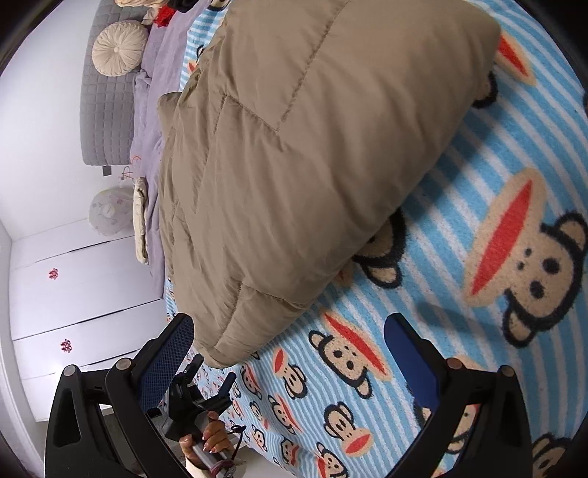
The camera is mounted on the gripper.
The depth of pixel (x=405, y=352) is 7.9 cm.
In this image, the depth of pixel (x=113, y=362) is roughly 126.5 cm.
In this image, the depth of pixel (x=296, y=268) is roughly 10.4 cm.
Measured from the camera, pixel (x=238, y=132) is 9.3 cm away.
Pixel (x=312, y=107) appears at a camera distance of 6.5 cm.
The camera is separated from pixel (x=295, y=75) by 6.5 cm.
